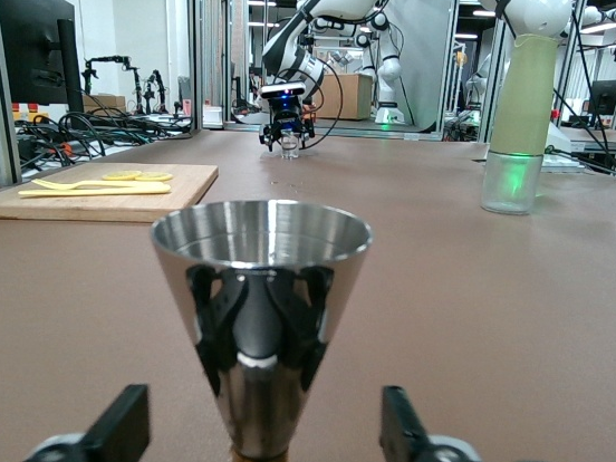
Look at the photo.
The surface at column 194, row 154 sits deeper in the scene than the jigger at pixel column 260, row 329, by 98 cm.
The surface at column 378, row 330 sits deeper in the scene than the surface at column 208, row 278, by 21 cm.
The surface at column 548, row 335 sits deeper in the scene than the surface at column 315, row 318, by 21 cm.
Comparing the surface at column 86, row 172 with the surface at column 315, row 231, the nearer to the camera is the surface at column 315, row 231.
